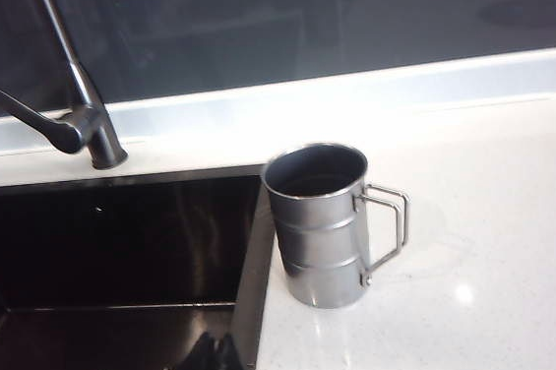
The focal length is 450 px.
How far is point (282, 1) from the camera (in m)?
0.559
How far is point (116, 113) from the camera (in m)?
0.651
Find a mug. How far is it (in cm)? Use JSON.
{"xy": [330, 259], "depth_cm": 31.4}
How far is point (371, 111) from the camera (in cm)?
59.8
